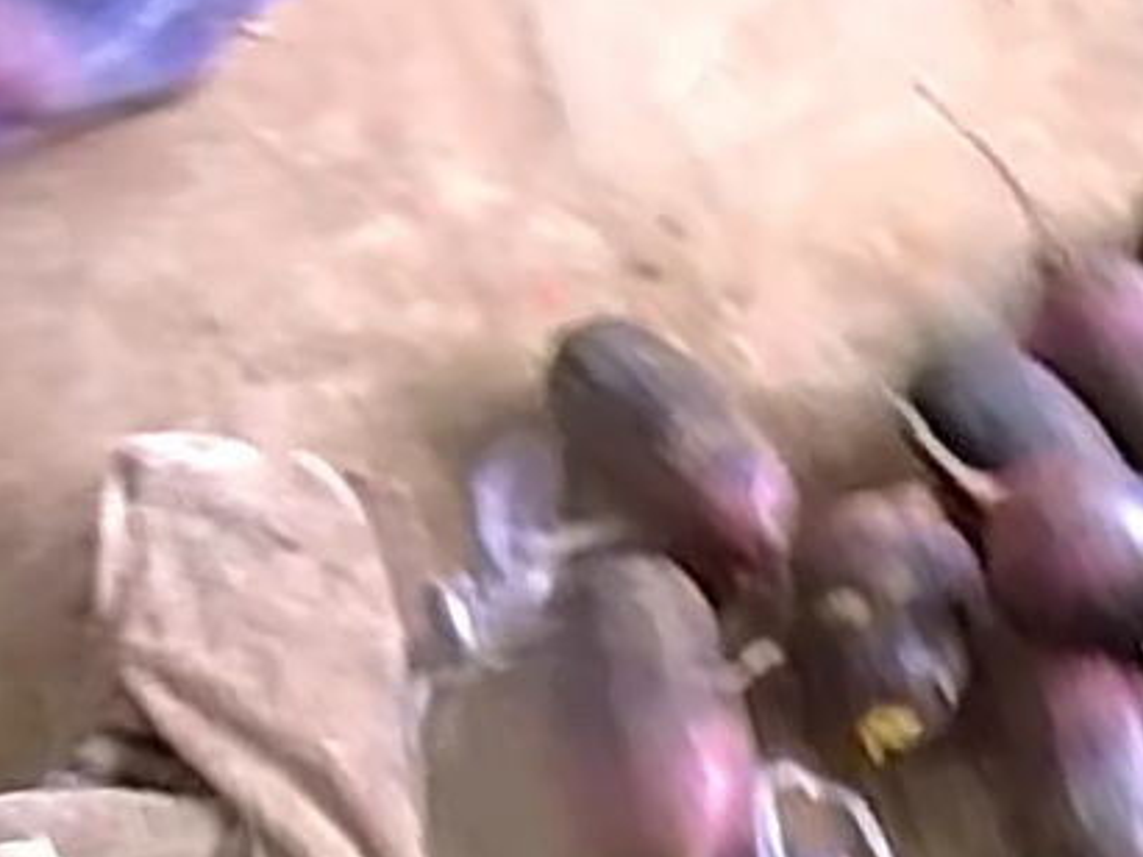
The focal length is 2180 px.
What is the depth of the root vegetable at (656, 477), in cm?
84.1
